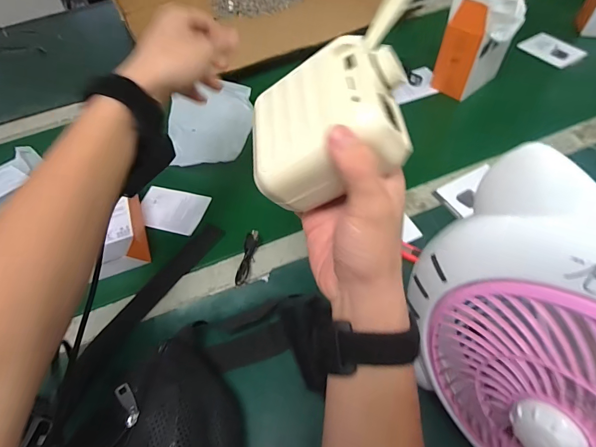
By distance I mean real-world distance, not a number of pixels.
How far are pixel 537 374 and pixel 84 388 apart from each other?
0.396m

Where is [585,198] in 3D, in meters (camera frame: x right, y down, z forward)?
(0.150, -0.013, 0.210)

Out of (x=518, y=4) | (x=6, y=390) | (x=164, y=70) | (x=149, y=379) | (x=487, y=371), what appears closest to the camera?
(x=6, y=390)

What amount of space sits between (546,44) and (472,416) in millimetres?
738

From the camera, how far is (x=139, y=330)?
41.6 cm

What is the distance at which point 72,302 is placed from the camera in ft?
0.826

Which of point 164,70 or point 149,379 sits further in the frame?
point 149,379

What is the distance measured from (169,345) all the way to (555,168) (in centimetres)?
34.5

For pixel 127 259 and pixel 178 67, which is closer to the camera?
pixel 178 67

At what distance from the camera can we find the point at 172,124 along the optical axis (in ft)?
1.901

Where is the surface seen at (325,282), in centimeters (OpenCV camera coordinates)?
(1.8, 4.0, 25.8)

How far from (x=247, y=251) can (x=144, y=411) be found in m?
0.211

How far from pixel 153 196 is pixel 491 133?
75.2 centimetres

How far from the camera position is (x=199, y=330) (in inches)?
15.74

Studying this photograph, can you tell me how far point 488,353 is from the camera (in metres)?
0.263

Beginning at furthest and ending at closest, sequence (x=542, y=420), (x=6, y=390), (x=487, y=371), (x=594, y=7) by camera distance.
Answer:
(x=594, y=7) > (x=487, y=371) > (x=542, y=420) > (x=6, y=390)

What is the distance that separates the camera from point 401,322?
0.233m

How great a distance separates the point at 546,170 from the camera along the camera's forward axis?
220 millimetres

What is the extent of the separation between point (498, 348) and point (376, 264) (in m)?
0.109

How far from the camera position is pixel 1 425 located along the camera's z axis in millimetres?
204

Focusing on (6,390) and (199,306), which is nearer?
(6,390)

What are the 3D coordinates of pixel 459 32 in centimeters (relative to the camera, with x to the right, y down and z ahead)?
(24.1, -28.8, 58.7)

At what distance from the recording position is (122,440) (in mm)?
306
